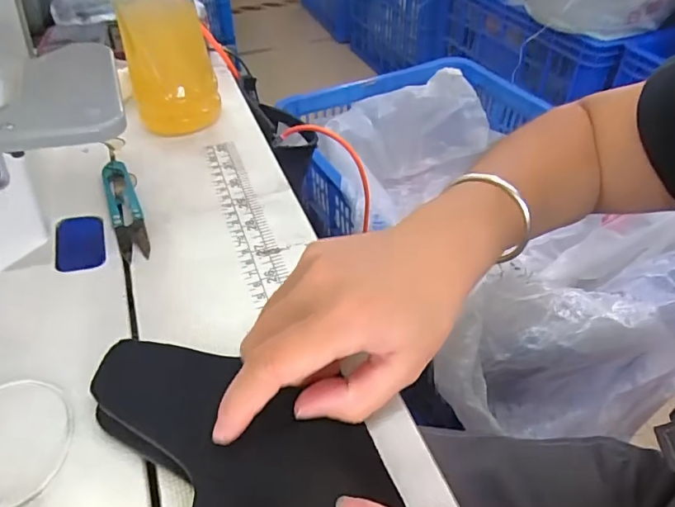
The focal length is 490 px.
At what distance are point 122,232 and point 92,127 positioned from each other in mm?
96

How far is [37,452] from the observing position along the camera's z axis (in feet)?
0.703

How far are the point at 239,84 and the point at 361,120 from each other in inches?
15.41

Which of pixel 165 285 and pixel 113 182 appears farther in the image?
pixel 113 182

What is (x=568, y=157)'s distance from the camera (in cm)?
33.4

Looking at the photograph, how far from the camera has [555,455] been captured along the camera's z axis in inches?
15.56

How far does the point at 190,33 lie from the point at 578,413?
0.543 meters

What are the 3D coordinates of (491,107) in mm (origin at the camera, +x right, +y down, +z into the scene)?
(285, -270, 915)

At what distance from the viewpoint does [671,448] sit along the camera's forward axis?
257mm

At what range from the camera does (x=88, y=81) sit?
266 mm

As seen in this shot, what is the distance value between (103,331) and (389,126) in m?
0.665

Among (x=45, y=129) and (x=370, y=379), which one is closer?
(x=370, y=379)

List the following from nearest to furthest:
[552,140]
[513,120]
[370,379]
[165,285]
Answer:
[370,379]
[165,285]
[552,140]
[513,120]

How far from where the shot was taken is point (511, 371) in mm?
470

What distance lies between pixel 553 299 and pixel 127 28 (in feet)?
1.405

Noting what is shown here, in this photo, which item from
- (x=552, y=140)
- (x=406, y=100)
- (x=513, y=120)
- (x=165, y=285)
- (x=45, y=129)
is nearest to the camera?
(x=45, y=129)

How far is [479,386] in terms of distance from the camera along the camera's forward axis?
0.437 m

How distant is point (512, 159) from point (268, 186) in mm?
171

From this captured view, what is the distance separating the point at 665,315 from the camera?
467 millimetres

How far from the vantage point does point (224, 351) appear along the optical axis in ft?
0.821

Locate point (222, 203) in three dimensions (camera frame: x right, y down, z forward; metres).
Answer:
(-0.082, -0.036, 0.351)

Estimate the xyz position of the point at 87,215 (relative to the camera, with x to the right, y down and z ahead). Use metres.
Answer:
(-0.171, -0.026, 0.337)

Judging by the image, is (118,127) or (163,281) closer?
(118,127)
